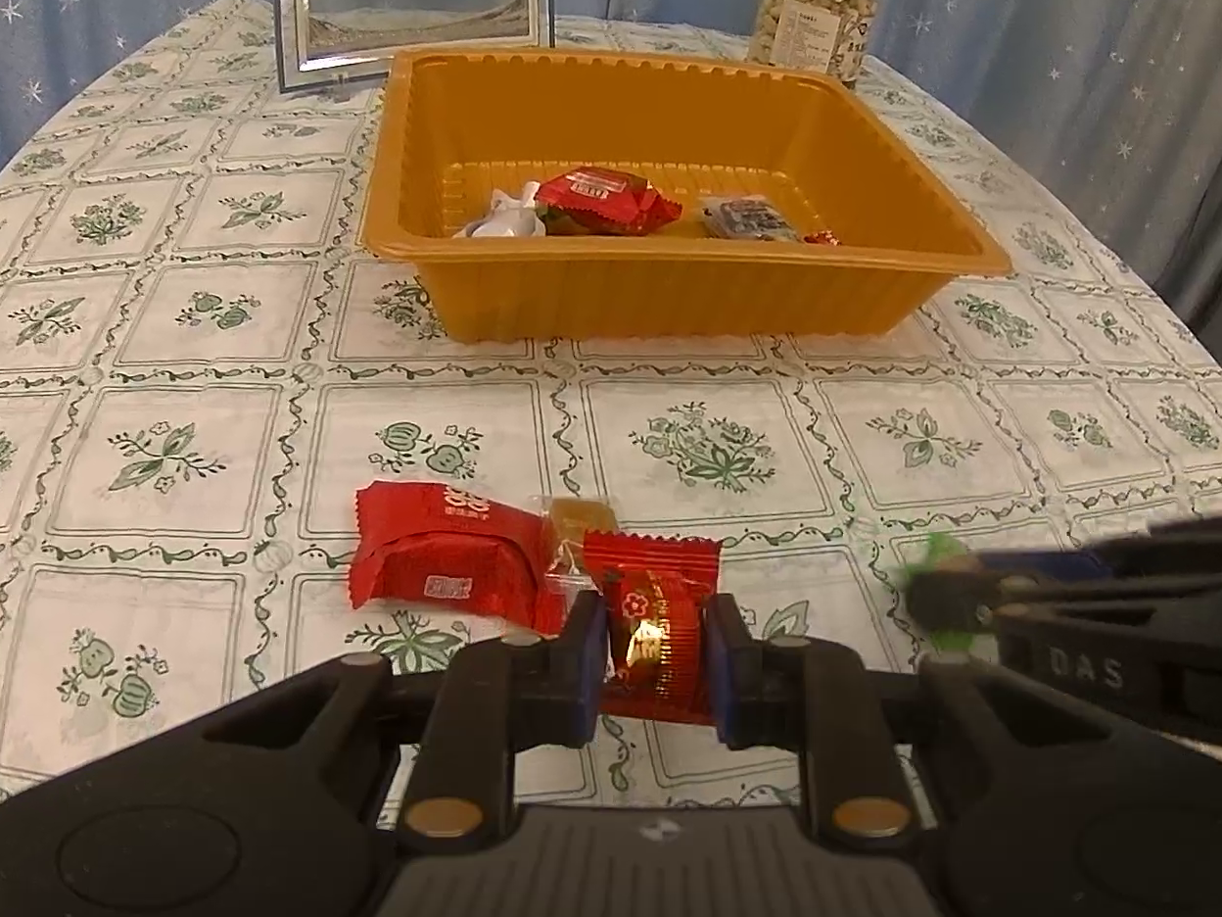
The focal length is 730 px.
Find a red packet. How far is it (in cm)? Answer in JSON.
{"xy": [442, 560], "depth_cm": 19.1}
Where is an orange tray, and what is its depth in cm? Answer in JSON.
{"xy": [678, 289], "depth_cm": 27.8}
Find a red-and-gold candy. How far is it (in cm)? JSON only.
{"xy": [658, 645], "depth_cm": 13.8}
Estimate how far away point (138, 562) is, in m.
0.188
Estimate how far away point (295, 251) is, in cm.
31.2
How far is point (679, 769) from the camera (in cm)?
18.3
